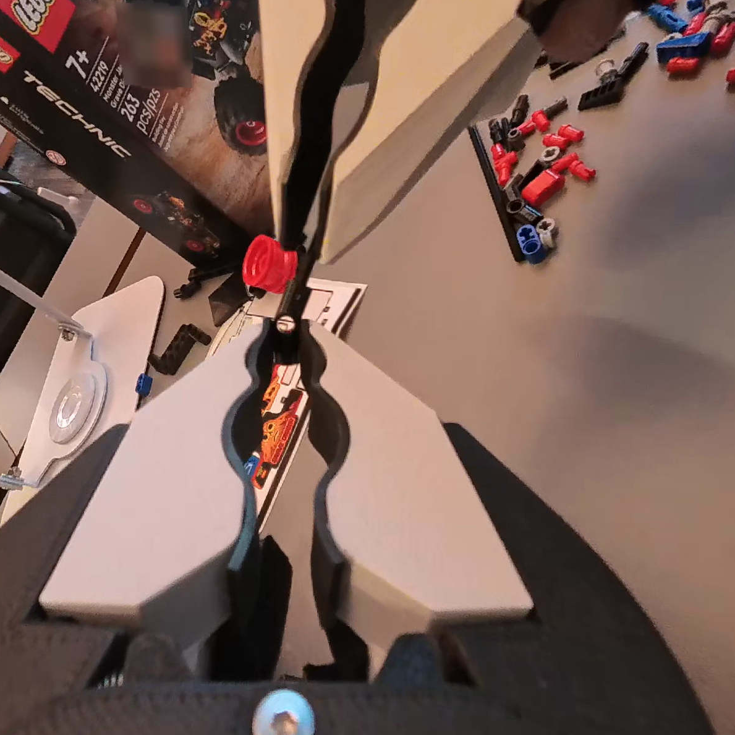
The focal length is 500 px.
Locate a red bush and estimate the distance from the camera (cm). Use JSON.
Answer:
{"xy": [269, 264], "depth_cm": 28.5}

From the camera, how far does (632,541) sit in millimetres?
169

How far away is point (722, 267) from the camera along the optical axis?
0.620 ft

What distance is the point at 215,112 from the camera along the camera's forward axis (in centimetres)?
29.2

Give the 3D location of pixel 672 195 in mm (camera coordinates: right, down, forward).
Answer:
(109, -63, 207)

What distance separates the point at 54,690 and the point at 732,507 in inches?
6.96

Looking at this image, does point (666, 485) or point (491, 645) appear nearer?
point (491, 645)

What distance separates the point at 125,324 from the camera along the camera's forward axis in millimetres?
392

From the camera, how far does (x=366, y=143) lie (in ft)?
0.364

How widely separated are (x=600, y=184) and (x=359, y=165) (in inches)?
5.87

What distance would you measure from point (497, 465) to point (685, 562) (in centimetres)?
10.7

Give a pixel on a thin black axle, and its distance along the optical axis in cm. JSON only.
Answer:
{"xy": [289, 300], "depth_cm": 13.5}

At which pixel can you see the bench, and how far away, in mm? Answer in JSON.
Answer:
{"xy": [658, 428], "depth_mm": 178}

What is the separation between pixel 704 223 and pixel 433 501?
6.78 inches

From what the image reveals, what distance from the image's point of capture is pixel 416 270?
0.843ft

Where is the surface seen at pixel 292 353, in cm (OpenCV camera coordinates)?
(-2.3, -0.4, 13.9)

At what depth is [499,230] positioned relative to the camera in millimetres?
241

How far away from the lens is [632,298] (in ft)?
0.654
